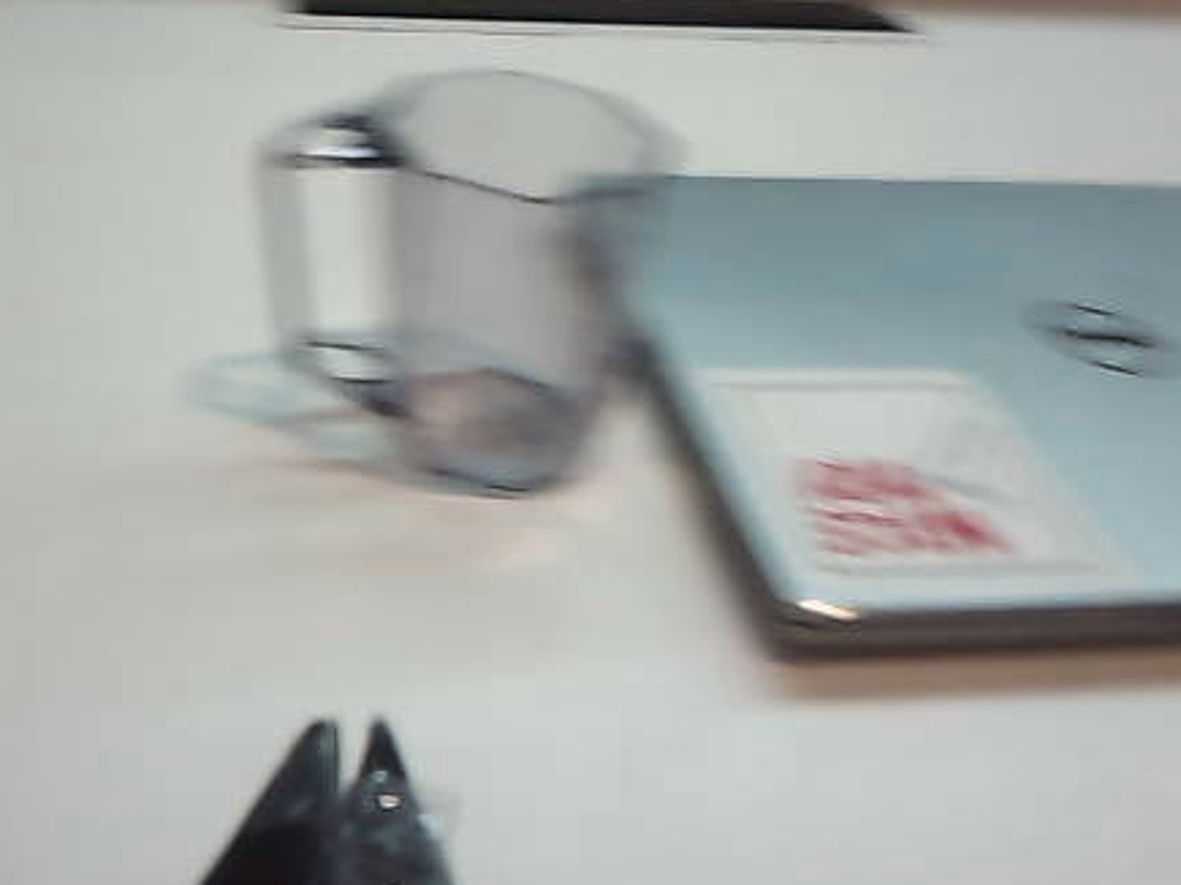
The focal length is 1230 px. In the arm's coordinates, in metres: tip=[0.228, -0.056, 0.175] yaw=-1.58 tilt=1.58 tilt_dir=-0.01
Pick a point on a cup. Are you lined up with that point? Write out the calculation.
Cup: at (462, 286)
Where the gripper would land if it went straight down: below the picture
Gap right in the picture ~ 0.012 m
Gap up in the picture ~ 0.213 m
Picture right, in the arm's axes = (cos(yaw), sin(yaw)) = (cos(-1.58), sin(-1.58)) = (-0.009, -1.000)
Picture up, in the arm's axes = (-sin(yaw), cos(yaw)) = (1.000, -0.009)
Move = gap right * picture right + gap up * picture up = 0.012 * (-0.009, -1.000) + 0.213 * (1.000, -0.009) = (0.213, -0.014) m
Target = tip + move = (0.228, -0.056) + (0.213, -0.014) = (0.441, -0.070) m
Length of the move = sqrt(0.213**2 + (-0.014)**2) = 0.213 m
Lined up (within 0.02 m)? 0.213 >= 0.02, so no
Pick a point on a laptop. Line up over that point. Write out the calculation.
Laptop: at (992, 394)
Where the gripper would land if it went straight down: below the picture
Gap right in the picture ~ 0.183 m
Gap up in the picture ~ 0.262 m
Picture right, in the arm's axes = (cos(yaw), sin(yaw)) = (cos(-1.58), sin(-1.58)) = (-0.009, -1.000)
Picture up, in the arm's axes = (-sin(yaw), cos(yaw)) = (1.000, -0.009)
Move = gap right * picture right + gap up * picture up = 0.183 * (-0.009, -1.000) + 0.262 * (1.000, -0.009) = (0.260, -0.185) m
Target = tip + move = (0.228, -0.056) + (0.260, -0.185) = (0.488, -0.241) m
Length of the move = sqrt(0.260**2 + (-0.185)**2) = 0.319 m
Lined up before the move (within 0.02 m)? 0.319 >= 0.02, so no
